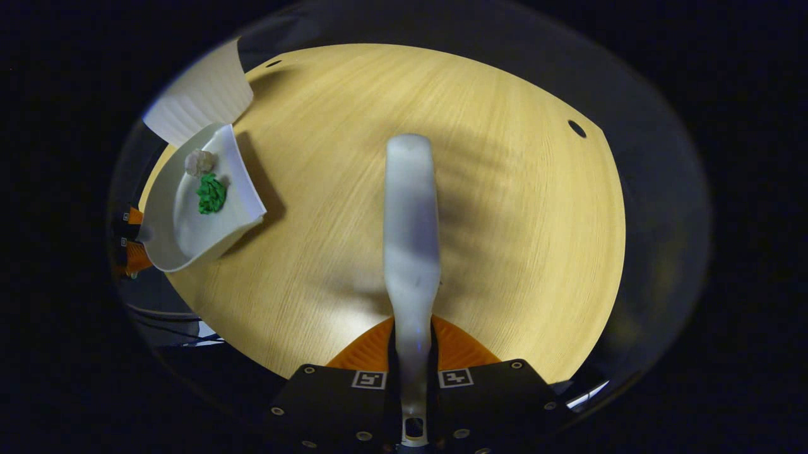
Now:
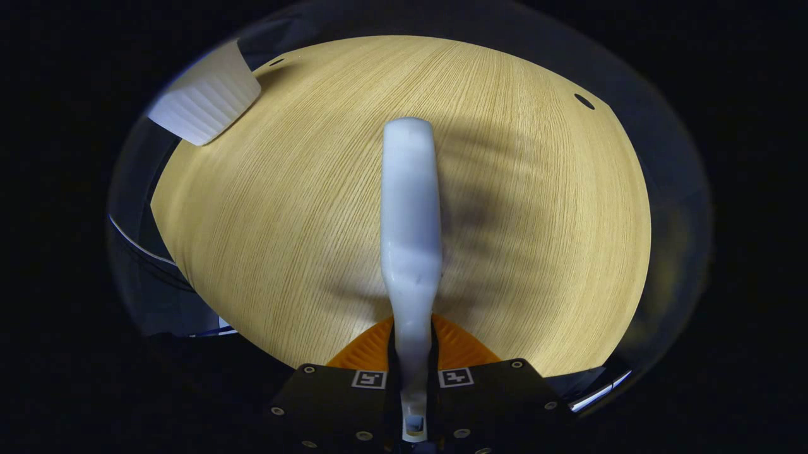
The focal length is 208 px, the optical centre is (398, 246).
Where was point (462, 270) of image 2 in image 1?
[454, 273]
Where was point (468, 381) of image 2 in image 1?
on the gripper
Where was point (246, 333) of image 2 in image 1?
[241, 338]
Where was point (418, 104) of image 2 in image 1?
[419, 119]
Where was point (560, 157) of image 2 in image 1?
[545, 174]
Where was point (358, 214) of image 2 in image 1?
[361, 224]
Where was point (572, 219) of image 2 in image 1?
[553, 231]
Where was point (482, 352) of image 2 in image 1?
on the gripper
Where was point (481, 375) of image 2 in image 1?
on the gripper
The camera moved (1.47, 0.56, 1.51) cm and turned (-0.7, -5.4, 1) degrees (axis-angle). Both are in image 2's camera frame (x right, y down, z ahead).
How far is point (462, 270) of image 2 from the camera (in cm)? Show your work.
Same point in image 1: (454, 273)
Lens distortion: small
Corrected for the turn = (454, 273) rotated by (0.7, 5.4, -1) degrees = (476, 270)
Parallax in x = 476 - 462 = 14 px
Pixels from centre = 476 - 398 = 78 px
Depth = (focal length * move right - pixels from centre * move ahead) / parallax = (208 * 1.47 - 78 * 1.51) / 14 = (305.76 - 117.78) / 14 = 187.98 / 14 = 13.4 cm
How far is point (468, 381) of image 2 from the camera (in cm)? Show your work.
Same point in image 1: it moves with the camera, so can't triangulate
Estimated depth ~ 5.9 cm
